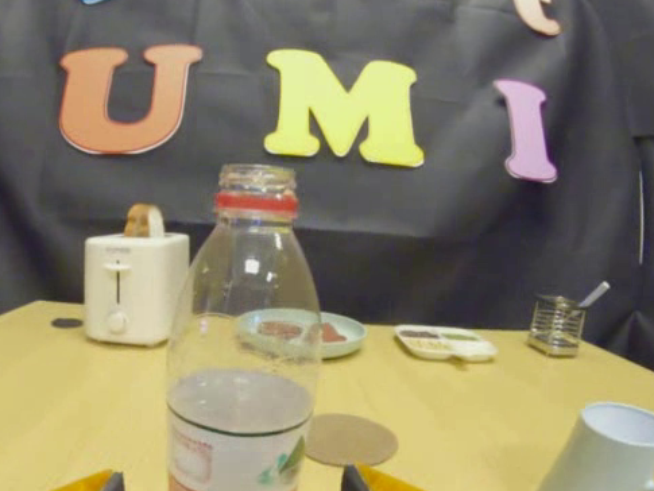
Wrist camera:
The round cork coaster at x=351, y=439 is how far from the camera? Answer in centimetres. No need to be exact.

Around 36 cm.

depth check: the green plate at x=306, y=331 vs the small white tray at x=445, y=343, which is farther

It's the small white tray.

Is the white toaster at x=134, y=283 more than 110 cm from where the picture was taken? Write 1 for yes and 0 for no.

0

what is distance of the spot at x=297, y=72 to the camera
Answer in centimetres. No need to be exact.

Roughly 93 cm.

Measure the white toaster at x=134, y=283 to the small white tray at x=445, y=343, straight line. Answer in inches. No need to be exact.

About 19 in apart.

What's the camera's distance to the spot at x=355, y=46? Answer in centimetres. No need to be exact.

97 cm, roughly.

